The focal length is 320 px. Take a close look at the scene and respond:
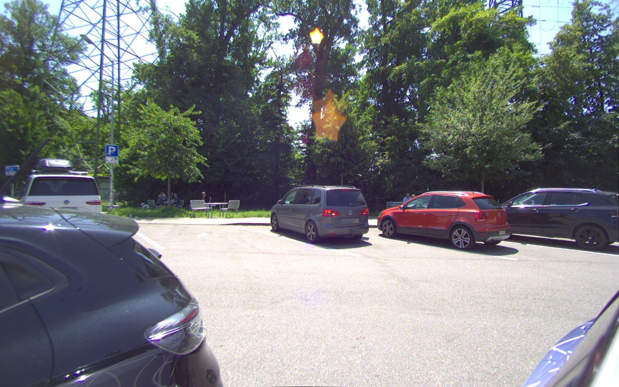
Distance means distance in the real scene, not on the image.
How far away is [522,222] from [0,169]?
36314 millimetres

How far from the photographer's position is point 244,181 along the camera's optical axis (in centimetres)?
2734

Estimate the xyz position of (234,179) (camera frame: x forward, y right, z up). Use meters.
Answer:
(26.72, -5.95, 0.86)

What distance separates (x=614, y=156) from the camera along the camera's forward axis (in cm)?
1954

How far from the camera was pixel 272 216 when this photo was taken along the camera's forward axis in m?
11.8

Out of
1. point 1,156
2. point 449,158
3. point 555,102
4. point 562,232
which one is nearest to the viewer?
point 562,232

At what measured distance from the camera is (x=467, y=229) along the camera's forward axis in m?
8.20

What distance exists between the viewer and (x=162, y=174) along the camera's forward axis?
1742 cm

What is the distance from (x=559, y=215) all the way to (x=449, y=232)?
10.7 ft

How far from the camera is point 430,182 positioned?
917 inches

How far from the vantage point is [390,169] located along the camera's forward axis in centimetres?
2487

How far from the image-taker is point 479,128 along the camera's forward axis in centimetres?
1561

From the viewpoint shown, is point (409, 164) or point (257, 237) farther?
point (409, 164)

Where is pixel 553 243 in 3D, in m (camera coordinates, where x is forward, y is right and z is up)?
(9.17, 7.10, -1.47)

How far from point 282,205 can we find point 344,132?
28.8ft

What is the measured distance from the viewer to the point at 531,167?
1973 cm

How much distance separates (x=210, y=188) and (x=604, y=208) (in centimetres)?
2620

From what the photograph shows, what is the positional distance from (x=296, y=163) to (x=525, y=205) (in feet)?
62.6

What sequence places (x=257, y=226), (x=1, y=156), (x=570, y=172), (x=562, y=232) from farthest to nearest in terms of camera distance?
(x=1, y=156)
(x=570, y=172)
(x=257, y=226)
(x=562, y=232)

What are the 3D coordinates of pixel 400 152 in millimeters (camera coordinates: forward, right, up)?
(25588, 7636, 2894)

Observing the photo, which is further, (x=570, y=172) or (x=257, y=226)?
(x=570, y=172)

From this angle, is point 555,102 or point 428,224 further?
point 555,102

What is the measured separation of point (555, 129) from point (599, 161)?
13.7 ft
